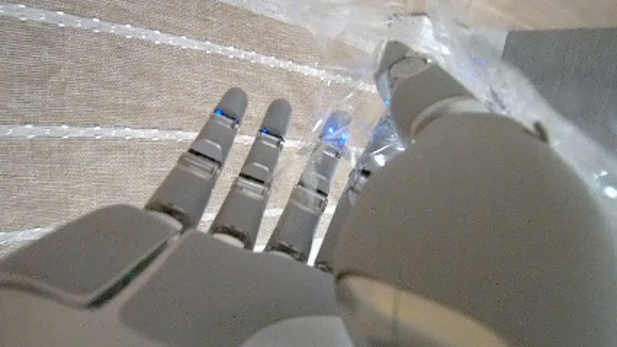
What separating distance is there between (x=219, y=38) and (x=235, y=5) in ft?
0.14

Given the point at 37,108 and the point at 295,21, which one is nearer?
the point at 37,108

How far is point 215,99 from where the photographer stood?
408 millimetres

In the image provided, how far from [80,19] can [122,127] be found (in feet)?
0.34

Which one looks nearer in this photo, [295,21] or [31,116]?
[31,116]

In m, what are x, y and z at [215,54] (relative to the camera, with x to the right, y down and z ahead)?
(-0.116, -0.136, 0.396)

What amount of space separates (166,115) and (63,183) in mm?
126

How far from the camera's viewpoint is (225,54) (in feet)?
1.32

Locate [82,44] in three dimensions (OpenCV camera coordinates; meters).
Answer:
(-0.228, -0.120, 0.318)

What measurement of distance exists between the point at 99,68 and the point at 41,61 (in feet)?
0.16

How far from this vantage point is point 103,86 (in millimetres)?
337

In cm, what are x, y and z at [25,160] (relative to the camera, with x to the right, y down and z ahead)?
(-28.4, -1.2, 31.5)

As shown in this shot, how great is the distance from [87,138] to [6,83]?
78 mm

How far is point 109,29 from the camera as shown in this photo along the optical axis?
1.079ft

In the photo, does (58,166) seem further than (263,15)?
No

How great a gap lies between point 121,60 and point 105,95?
0.04 metres

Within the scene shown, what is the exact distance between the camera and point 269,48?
0.43 meters

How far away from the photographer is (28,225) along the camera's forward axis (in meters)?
0.33

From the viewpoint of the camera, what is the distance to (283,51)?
17.61 inches

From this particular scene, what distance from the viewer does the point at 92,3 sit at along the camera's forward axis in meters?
0.32

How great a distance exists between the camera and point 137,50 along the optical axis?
0.35m
